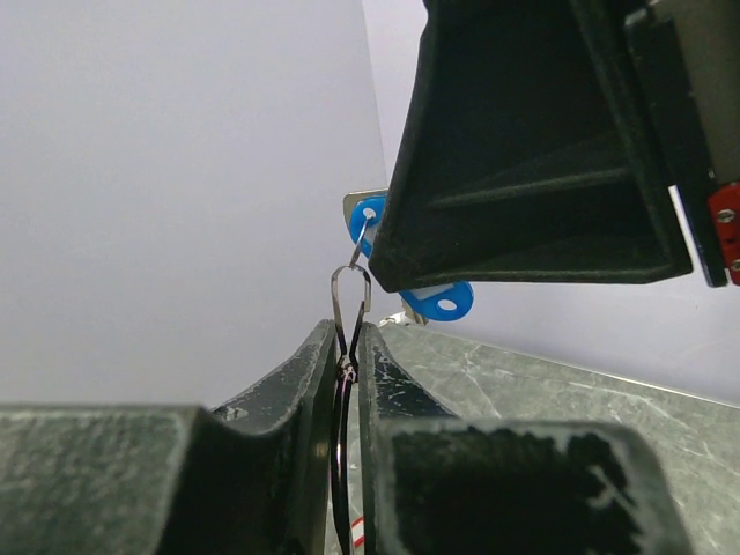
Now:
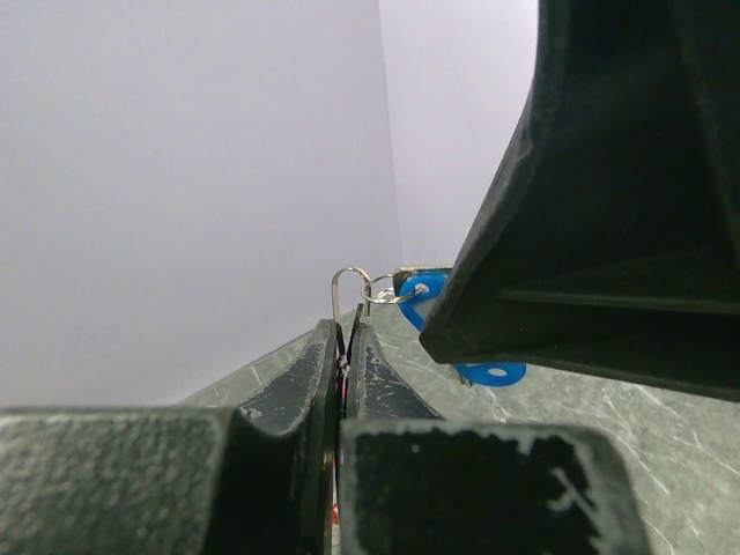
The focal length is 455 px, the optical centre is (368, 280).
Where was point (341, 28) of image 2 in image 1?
[334, 67]
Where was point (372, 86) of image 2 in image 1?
[366, 120]
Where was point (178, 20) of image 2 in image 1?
[179, 64]
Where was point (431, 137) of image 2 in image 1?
hidden
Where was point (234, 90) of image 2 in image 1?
[232, 128]
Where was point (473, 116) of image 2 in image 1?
hidden
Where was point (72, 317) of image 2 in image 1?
[76, 352]
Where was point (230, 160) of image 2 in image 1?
[230, 194]
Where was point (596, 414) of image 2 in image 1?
hidden
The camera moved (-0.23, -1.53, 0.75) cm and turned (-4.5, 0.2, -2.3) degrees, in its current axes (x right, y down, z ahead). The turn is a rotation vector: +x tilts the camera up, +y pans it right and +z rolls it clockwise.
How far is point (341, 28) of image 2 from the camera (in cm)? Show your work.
Match in image 1: (334, 67)
Lens distortion: small
Without the rotation = (334, 67) rotated by (4.5, -0.2, 2.3) degrees = (341, 20)
Disparity in y = 20 - 28 = -8 px, too small to triangulate
Estimated depth ~ 73.9 cm
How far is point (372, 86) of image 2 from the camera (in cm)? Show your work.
Match in image 1: (366, 120)
Lens distortion: small
Without the rotation = (366, 120) rotated by (4.5, -0.2, 2.3) degrees = (372, 79)
Disparity in y = 79 - 86 = -7 px, too small to triangulate
Estimated depth ~ 81.2 cm
